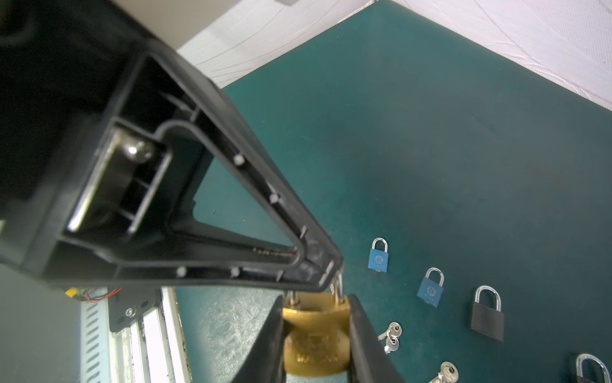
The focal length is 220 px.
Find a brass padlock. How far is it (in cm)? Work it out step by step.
Pixel: (315, 314)
Edges: (289, 326), (349, 325)
Size in pixels = √((349 - 289)² + (326 - 325)²) = 60 px
Physical size ≈ 2.1 cm
Distance from the camera = focal length × physical size / size in pixels = 220 × 2.1 / 60 = 7.7 cm
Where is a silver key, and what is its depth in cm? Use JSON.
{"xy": [392, 346], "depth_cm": 25.0}
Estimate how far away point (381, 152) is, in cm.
37.5
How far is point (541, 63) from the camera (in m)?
0.40
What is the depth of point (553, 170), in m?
0.32
